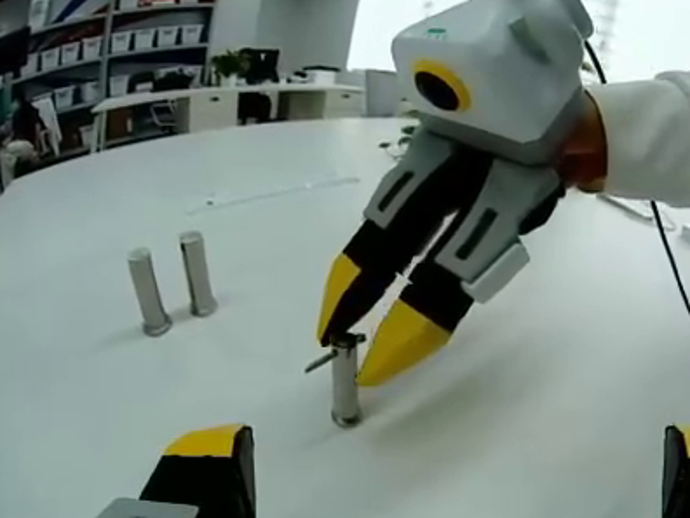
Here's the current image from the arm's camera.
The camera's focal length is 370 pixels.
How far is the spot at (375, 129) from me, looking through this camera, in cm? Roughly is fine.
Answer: 109cm
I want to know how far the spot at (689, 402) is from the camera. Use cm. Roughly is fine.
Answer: 19cm
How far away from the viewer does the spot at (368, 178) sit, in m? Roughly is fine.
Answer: 0.63m
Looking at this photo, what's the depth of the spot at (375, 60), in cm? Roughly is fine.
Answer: 365cm
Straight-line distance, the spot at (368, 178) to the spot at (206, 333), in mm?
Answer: 429mm
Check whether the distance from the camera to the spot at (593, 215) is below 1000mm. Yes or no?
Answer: yes
